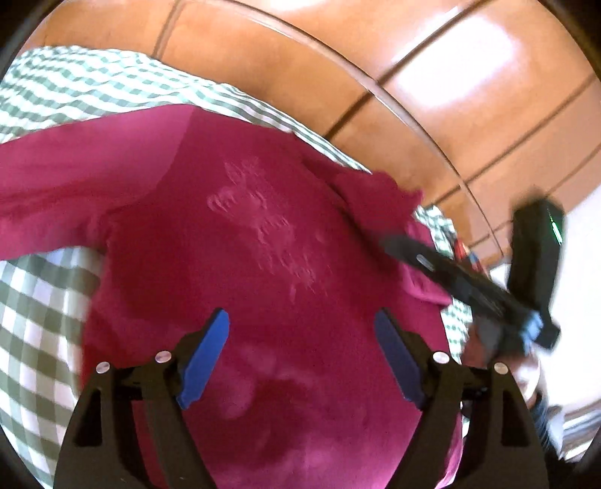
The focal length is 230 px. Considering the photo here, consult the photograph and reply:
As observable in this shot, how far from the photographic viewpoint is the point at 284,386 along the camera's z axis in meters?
0.135

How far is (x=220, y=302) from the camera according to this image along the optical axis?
5.41 inches

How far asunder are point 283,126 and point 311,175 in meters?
0.131

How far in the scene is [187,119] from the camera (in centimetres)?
17.8

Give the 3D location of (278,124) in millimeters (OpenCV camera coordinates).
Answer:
(-31, -190, 308)

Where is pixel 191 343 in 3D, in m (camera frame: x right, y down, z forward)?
(-0.043, 0.037, 0.080)

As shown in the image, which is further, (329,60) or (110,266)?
(329,60)

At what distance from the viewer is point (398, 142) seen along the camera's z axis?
0.412 meters

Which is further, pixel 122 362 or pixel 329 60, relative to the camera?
pixel 329 60

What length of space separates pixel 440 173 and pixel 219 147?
0.508 m

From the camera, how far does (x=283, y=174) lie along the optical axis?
218 millimetres

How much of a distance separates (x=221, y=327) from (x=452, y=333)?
0.500 metres

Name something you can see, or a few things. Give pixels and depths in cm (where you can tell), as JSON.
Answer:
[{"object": "green checked cloth", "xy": [38, 301]}, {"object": "dark red sweater", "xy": [282, 245], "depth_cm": 18.4}]

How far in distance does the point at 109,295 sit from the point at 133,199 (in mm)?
69

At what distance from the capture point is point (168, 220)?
0.140 m

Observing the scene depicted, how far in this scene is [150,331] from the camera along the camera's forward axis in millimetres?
104

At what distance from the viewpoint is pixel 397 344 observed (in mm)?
86

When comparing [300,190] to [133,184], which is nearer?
[133,184]
